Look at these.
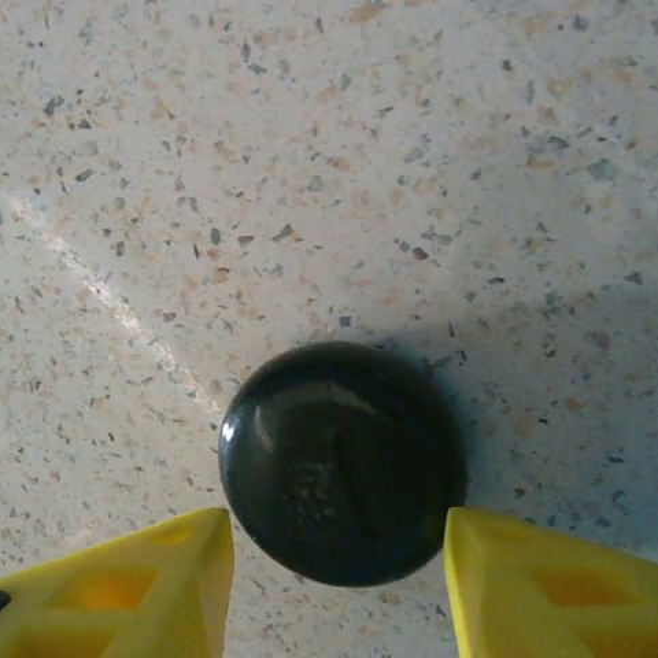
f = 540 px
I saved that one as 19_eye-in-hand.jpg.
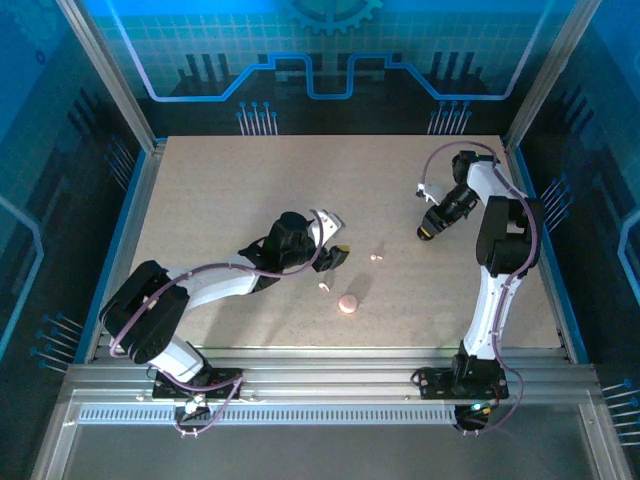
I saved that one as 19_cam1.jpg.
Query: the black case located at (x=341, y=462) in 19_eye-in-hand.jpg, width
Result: Around 4.7 centimetres.
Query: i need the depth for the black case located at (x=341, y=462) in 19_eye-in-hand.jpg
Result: Around 9.3 centimetres.
